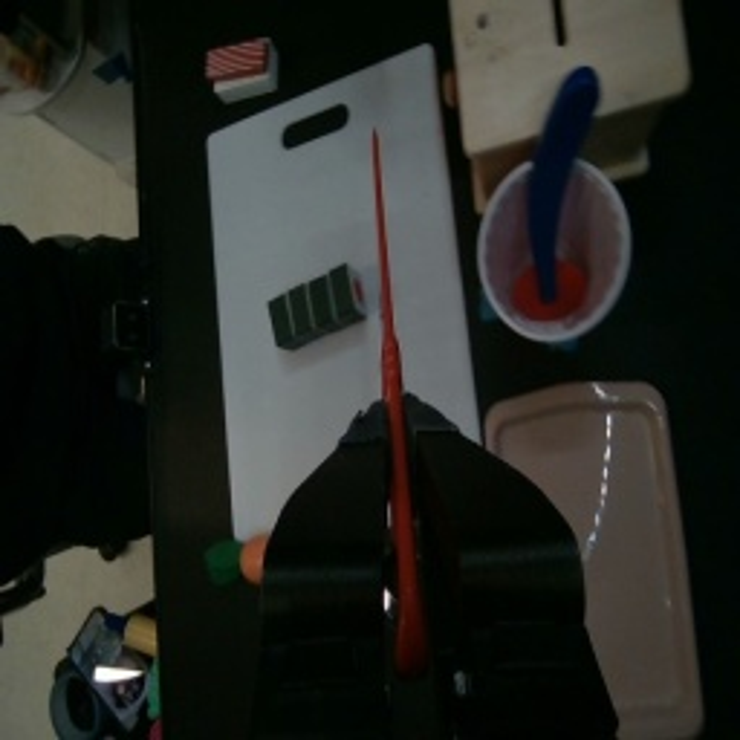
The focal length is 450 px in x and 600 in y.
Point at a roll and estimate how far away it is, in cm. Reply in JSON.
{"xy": [316, 307], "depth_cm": 44.5}
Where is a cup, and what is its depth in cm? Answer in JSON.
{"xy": [588, 238], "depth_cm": 35.4}
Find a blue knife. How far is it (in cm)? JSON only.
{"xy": [568, 140], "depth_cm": 29.6}
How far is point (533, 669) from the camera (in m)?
0.068
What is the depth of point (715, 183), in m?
0.389
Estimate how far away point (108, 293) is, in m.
0.600
